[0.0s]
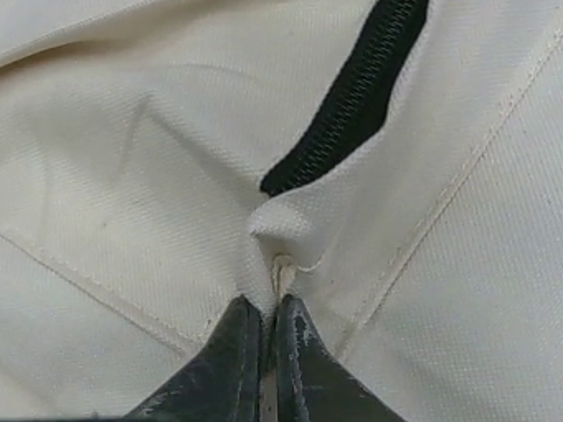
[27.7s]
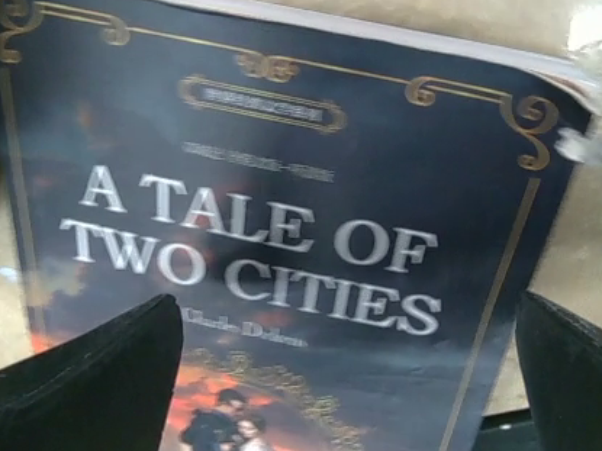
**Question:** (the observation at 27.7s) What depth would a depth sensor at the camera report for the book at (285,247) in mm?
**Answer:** 156

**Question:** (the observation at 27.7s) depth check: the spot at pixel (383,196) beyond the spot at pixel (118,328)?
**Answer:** yes

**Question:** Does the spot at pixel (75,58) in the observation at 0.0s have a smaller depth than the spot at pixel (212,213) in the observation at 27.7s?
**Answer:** no

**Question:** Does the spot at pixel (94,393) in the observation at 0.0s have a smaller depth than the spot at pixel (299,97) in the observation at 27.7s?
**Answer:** no

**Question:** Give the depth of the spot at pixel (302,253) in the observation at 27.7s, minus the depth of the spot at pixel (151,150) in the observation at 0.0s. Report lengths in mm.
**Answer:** -39

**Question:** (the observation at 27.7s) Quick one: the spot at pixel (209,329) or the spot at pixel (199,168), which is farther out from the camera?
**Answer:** spot at pixel (209,329)

